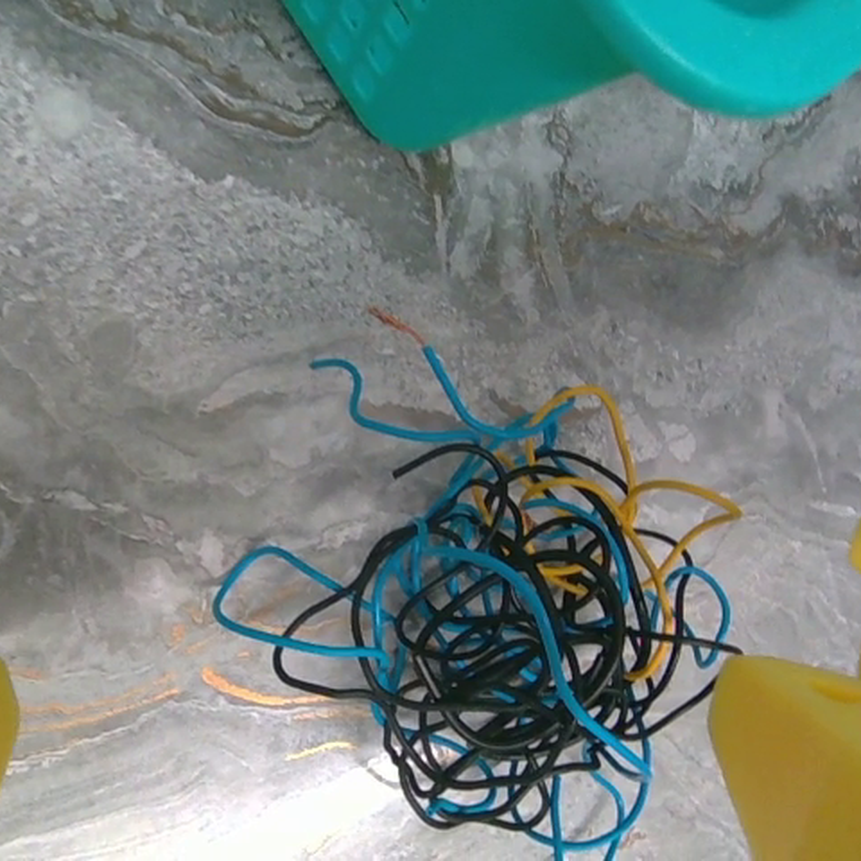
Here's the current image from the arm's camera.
Question: in gripper-cam coordinates, is the teal basket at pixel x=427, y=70 an up move or a down move?
Answer: Up.

Question: Along the gripper's forward direction, how far do the fingertips have left to the teal basket?
Answer: 0.095 metres.

Question: lateral offset of the teal basket from the gripper fingers?
Answer: Right by 0.013 metres.

